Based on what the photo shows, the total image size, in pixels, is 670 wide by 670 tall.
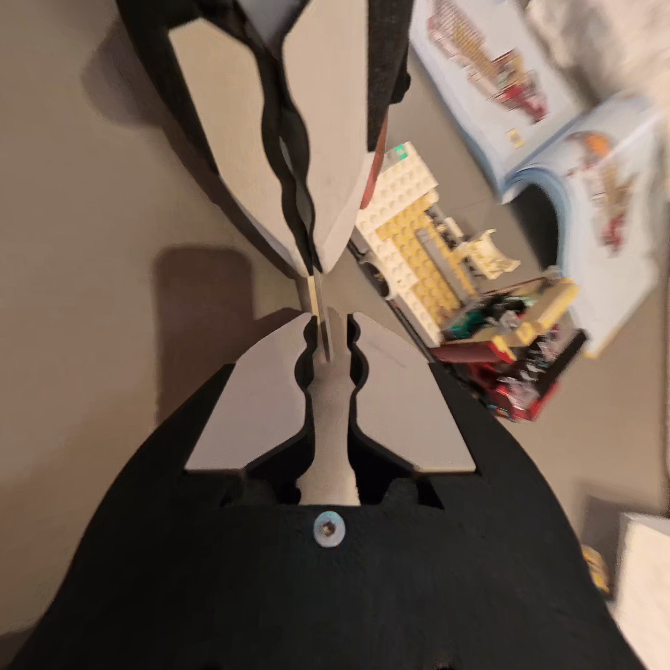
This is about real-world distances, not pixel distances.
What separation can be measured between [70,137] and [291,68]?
12.7cm

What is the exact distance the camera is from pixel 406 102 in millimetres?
203

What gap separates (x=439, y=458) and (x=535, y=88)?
32.7 cm

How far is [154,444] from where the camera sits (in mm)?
69

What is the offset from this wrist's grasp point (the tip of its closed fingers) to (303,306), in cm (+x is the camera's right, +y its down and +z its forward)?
(-1.8, -0.9, 2.5)

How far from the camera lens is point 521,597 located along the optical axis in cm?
4.2

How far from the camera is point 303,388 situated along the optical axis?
0.104 m

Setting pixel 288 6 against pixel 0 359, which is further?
pixel 0 359

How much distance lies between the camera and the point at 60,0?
0.141m

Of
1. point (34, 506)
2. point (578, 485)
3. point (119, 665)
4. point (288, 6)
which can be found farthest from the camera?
point (578, 485)

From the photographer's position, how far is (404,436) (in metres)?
0.071

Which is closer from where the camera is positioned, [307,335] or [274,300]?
[307,335]

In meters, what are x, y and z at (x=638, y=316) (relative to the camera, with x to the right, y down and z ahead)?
(0.293, -0.018, 0.271)

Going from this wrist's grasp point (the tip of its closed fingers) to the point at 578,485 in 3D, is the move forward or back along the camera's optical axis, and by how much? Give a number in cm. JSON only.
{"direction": "forward", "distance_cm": 8.7}

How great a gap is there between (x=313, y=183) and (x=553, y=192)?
18.2 centimetres

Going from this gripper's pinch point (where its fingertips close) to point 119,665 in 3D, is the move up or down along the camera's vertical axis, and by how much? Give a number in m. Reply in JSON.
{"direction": "down", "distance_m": 0.052}

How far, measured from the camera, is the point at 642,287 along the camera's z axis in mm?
273

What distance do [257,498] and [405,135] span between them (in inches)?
9.30

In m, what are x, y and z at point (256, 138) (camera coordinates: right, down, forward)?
(-0.028, -0.071, 0.102)

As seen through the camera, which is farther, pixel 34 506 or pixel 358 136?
pixel 34 506

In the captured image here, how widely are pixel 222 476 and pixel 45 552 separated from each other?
13.4 cm

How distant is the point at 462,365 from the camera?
7.02 inches

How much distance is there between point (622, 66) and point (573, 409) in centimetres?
29.2

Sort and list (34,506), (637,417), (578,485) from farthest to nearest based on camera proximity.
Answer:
(637,417) > (578,485) > (34,506)

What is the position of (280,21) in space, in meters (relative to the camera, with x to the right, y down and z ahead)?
(-0.018, -0.103, 0.092)

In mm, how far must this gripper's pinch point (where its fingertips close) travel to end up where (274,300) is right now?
41

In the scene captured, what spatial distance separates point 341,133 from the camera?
0.098 m
